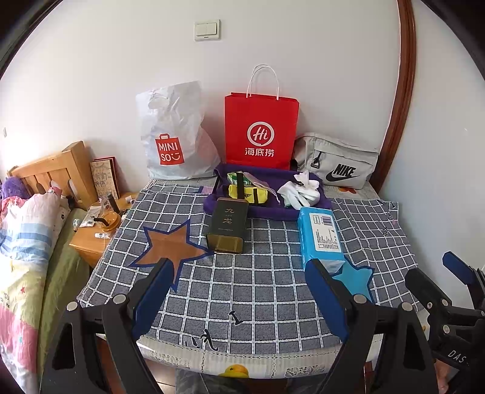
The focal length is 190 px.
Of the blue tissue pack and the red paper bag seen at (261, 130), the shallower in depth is the blue tissue pack.
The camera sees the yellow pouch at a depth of 0.522 meters.
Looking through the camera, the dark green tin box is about 0.397 meters away.
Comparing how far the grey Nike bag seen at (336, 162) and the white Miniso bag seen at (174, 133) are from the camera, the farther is the grey Nike bag.
